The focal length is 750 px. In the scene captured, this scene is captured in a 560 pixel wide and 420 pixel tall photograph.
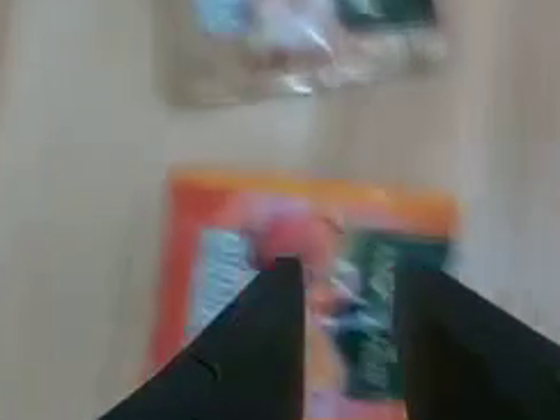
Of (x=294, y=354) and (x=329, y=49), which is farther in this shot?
(x=329, y=49)

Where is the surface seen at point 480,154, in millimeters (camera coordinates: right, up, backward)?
(53, 15, -198)

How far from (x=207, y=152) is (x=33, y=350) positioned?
0.223ft

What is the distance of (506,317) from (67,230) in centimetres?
13.9

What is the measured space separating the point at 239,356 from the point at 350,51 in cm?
13.8

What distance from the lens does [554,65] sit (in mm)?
200

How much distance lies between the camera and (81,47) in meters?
0.203

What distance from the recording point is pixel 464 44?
20.1 cm

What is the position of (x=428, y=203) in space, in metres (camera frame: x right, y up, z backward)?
(0.038, 0.002, -0.195)

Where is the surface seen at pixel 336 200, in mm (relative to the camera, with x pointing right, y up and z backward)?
(15, 3, -195)

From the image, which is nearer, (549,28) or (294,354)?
(294,354)

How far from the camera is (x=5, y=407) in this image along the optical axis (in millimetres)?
193

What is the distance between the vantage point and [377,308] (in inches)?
7.55

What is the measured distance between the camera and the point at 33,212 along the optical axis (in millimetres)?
198

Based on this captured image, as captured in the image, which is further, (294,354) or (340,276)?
(340,276)

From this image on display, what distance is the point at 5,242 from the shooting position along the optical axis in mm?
198

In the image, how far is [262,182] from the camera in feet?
0.640

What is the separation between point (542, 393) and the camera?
0.067 metres

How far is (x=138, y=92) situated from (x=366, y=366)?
0.093 m

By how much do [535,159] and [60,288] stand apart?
0.425ft

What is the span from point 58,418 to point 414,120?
12.0 cm
